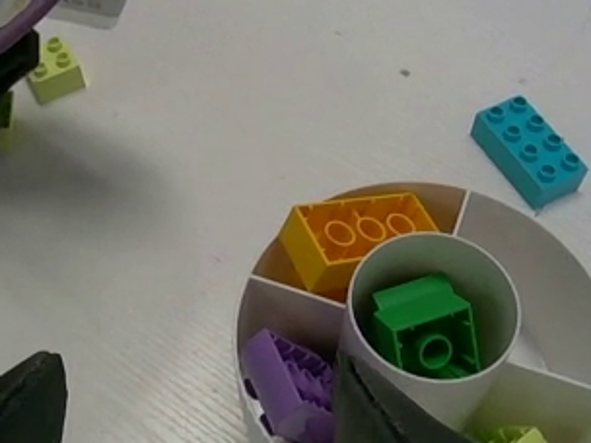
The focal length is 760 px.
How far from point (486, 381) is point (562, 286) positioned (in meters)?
0.07

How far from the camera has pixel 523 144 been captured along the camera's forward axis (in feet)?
1.46

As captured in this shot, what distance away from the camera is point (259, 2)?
0.54m

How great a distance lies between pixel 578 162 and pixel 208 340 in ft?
0.74

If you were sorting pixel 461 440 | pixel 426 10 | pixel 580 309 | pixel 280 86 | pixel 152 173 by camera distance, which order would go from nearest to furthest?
pixel 461 440
pixel 580 309
pixel 152 173
pixel 280 86
pixel 426 10

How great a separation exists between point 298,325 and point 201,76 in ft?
0.78

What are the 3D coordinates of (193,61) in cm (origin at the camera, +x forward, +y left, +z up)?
(51.2, 6.9, 10.6)

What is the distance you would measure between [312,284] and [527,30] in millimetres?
309

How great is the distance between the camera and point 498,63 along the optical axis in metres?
0.51

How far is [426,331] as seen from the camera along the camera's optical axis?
0.943ft

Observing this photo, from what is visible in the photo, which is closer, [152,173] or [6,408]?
[6,408]

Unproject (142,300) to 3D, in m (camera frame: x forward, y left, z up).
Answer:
(0.411, 0.084, -0.043)

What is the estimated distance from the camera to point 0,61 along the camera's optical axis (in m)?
0.36

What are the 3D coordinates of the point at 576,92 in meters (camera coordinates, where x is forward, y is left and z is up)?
(0.500, -0.175, 0.080)

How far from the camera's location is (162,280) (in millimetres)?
417

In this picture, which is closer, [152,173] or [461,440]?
[461,440]

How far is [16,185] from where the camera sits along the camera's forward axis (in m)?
0.45

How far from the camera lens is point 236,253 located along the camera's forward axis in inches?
16.85

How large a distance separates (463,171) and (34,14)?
0.26m

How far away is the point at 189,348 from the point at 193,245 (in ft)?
0.21

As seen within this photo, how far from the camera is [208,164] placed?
1.521ft

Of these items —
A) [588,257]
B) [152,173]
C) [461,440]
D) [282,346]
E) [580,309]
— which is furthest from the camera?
[152,173]
